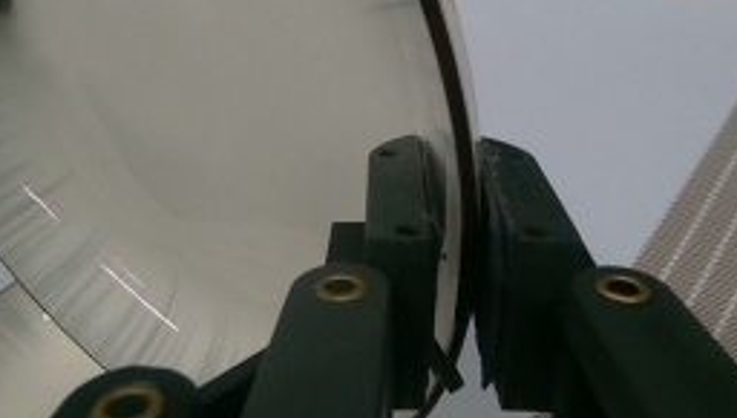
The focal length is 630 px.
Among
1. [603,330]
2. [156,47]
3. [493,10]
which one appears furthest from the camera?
[493,10]

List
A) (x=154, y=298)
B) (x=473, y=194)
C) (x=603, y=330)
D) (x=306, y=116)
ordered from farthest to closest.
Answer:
(x=154, y=298), (x=306, y=116), (x=473, y=194), (x=603, y=330)

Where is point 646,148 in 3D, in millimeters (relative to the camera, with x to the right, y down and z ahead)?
(130, -28, 286)

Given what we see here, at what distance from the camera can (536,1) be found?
388 millimetres

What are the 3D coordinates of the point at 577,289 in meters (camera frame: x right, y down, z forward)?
(0.023, 0.009, 0.070)

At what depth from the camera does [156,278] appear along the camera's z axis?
189mm

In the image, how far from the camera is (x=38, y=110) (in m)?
0.18

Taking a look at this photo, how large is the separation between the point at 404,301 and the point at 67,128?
0.465 feet

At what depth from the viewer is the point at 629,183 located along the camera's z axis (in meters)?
0.28

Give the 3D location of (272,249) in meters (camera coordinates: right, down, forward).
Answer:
(-0.025, 0.010, 0.163)

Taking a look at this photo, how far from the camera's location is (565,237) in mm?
75

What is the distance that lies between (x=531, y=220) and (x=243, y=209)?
0.10m

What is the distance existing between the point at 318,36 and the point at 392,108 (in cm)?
2.0

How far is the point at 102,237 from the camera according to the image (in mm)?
191

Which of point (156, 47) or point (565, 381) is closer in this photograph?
point (565, 381)

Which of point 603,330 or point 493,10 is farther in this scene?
point 493,10

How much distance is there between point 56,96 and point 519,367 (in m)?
0.15

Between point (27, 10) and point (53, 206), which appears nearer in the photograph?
point (27, 10)

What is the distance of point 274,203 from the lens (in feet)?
0.51

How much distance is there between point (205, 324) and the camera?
0.598 feet

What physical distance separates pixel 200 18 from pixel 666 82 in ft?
0.86

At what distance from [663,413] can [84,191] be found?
0.576 ft

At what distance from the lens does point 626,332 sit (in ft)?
0.20
